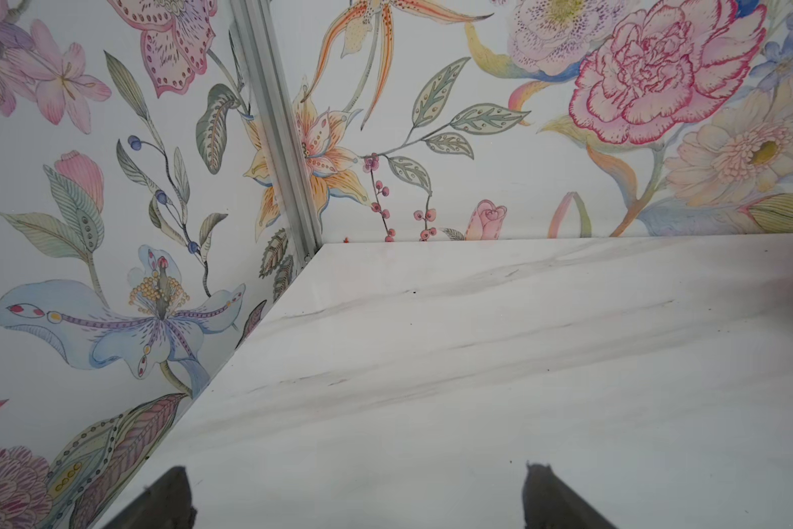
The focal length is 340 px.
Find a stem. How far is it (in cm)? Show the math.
Position in the image: (166, 370)
Opposite edges: (161, 363), (186, 394)
Size in the image = sqrt((186 - 161)^2 + (394 - 363)^2) = 40 px
Actual size: about 4.4 cm
Distance from the camera = focal length * actual size / size in the image = 340 * 4.4 / 40 = 37.4 cm
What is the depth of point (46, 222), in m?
0.245
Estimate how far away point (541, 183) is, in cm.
43.5
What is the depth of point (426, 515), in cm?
19.3
